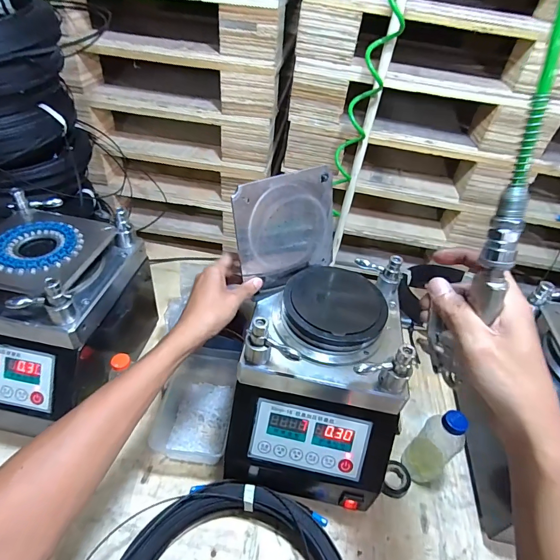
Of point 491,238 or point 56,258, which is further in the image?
point 56,258

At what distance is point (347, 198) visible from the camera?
0.866 meters

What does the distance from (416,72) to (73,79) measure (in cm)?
76.5

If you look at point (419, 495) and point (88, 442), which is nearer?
point (88, 442)

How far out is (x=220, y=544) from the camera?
514 millimetres

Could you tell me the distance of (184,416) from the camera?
633 millimetres

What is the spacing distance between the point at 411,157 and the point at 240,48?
0.507 m

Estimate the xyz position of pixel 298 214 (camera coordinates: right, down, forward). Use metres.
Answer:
(0.027, -0.096, 0.534)

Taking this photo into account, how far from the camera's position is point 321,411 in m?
0.483

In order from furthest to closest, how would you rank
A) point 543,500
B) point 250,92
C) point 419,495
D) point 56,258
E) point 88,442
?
1. point 250,92
2. point 419,495
3. point 56,258
4. point 88,442
5. point 543,500

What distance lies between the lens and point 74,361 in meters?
0.502

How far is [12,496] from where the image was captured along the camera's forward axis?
27.4cm

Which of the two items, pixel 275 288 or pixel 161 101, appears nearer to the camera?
pixel 275 288

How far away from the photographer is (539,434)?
246 mm

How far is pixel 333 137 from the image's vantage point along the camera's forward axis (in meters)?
0.853

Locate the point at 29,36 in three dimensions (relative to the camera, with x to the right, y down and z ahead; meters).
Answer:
(-0.452, -0.439, 0.658)

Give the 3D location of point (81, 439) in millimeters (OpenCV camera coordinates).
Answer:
(-174, 139, 318)

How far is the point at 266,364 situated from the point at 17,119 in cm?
67.1

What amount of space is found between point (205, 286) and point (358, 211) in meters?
0.775

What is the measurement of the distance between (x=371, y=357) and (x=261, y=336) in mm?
153

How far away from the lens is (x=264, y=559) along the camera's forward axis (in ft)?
1.665

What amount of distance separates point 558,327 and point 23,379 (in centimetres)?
76.1

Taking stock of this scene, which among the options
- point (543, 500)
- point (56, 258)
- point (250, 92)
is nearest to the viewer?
point (543, 500)
